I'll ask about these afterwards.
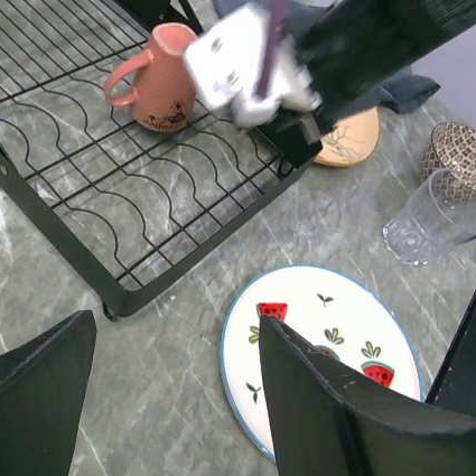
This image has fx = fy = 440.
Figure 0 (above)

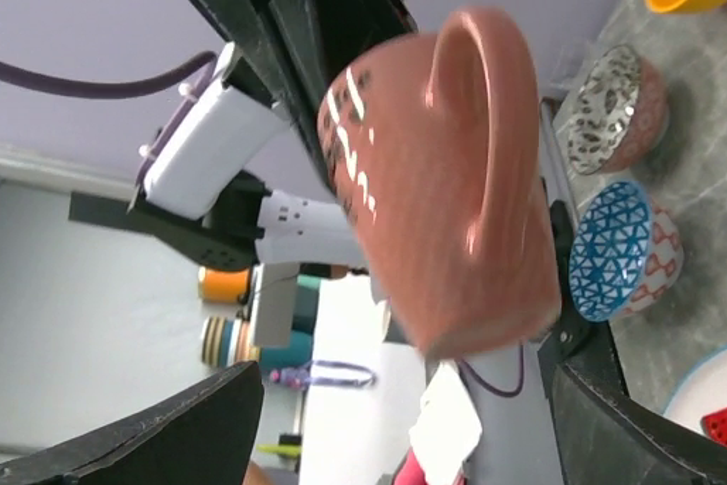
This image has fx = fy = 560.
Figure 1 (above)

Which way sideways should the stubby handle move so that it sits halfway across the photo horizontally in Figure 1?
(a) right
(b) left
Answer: b
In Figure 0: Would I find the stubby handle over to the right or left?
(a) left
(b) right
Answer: a
